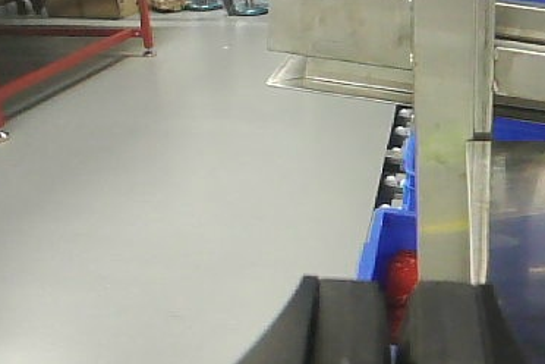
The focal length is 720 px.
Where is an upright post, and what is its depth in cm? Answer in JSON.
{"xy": [453, 56], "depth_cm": 51.2}
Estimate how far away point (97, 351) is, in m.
1.550
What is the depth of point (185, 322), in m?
1.650
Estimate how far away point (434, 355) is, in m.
0.093
